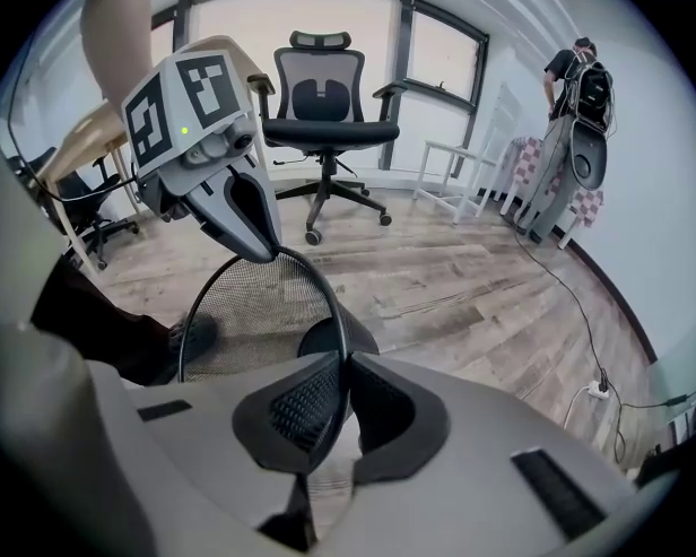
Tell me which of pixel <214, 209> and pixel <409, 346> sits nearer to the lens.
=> Pixel <214, 209>.
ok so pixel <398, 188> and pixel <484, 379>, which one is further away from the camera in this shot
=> Pixel <398, 188>.
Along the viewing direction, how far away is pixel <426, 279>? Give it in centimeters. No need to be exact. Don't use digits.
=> Sixty centimetres.
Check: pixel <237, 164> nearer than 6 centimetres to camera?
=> No.
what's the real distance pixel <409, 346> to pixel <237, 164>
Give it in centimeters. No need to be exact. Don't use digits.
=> Fifty centimetres.
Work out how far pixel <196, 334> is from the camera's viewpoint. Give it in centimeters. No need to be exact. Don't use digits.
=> Thirty-four centimetres.
